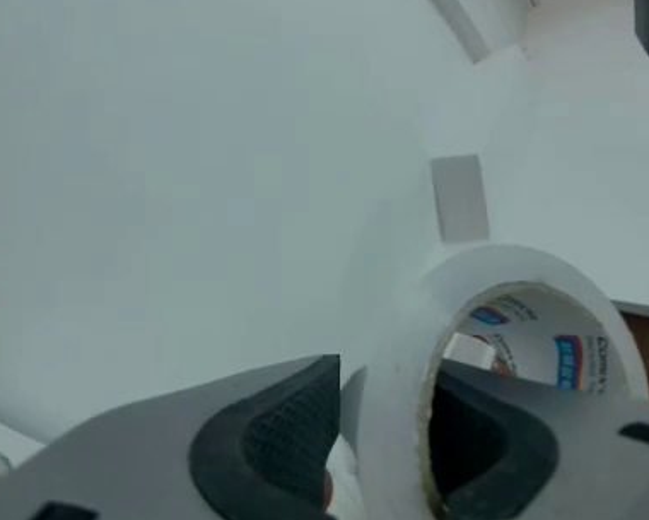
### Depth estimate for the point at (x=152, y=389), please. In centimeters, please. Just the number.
40.8

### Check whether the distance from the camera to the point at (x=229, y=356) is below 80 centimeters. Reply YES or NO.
YES

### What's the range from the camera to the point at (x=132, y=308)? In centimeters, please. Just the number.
38.3

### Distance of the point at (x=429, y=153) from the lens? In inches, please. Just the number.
24.5

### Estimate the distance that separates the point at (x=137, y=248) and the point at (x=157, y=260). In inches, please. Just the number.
1.5

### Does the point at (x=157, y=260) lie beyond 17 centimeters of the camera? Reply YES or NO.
YES

